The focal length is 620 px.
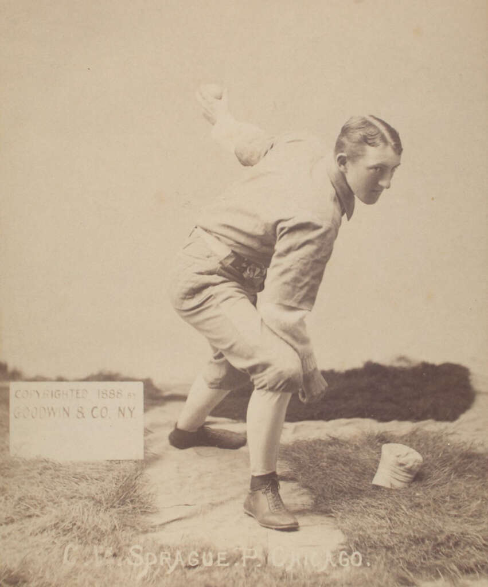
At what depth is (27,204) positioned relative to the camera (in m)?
1.95

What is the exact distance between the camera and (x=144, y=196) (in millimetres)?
1958

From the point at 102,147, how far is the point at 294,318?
32.7 inches

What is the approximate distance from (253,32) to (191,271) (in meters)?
0.78

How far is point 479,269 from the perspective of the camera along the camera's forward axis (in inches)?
75.6

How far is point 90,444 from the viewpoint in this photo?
1.86 m

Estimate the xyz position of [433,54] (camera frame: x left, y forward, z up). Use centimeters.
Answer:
(-59, 193, 75)

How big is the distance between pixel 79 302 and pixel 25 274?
0.19m

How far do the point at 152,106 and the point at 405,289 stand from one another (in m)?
0.98

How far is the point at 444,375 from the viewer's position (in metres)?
1.92

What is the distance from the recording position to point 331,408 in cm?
201

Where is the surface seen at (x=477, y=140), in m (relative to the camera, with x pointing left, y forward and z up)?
(-0.73, 1.93, 0.48)

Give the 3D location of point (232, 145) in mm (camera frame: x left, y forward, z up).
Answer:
(35, 1902, 456)

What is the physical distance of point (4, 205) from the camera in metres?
1.95

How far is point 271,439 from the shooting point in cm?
179

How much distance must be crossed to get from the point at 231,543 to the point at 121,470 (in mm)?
389

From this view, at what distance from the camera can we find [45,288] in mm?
1939

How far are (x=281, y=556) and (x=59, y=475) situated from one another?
69 centimetres
